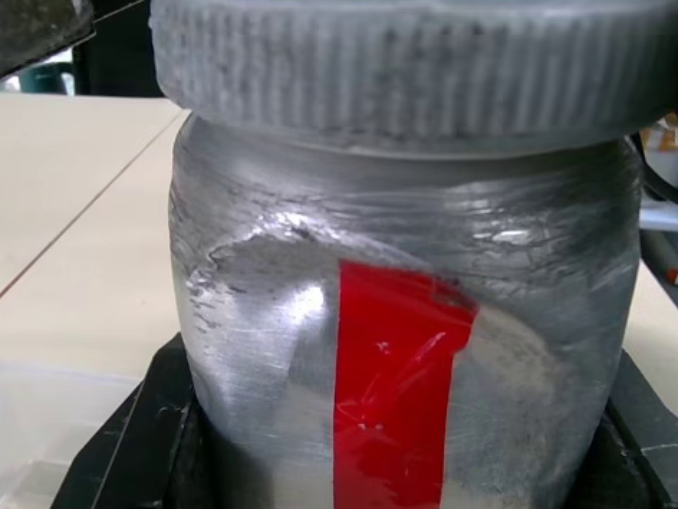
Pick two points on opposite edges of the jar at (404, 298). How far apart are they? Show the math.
Real size ≈ 4.9 cm
Opposite edges: (177, 298), (629, 298)
Apparent size = 629 - 177 = 452 px
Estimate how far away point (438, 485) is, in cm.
6.0
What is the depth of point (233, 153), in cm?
5.6
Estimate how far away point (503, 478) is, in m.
0.060
